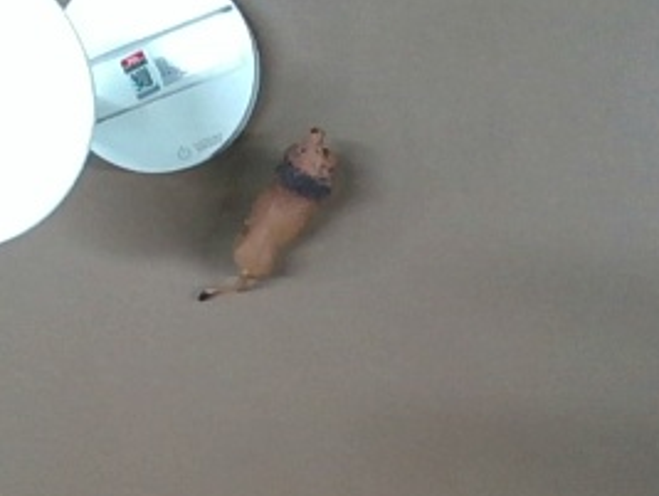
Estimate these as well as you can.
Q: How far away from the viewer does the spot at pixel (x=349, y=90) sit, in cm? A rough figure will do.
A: Roughly 59 centimeters.
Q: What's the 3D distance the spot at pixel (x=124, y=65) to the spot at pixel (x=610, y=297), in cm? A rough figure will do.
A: Roughly 33 centimeters.
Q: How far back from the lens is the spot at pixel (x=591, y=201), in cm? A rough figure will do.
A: Roughly 60 centimeters.
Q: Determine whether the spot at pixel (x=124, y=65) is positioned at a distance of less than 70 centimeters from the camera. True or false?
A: True.
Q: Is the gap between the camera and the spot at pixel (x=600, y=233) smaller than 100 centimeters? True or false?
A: True.
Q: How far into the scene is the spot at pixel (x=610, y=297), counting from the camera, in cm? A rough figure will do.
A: Roughly 60 centimeters.
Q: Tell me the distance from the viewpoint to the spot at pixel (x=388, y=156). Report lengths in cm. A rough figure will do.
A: Roughly 59 centimeters.
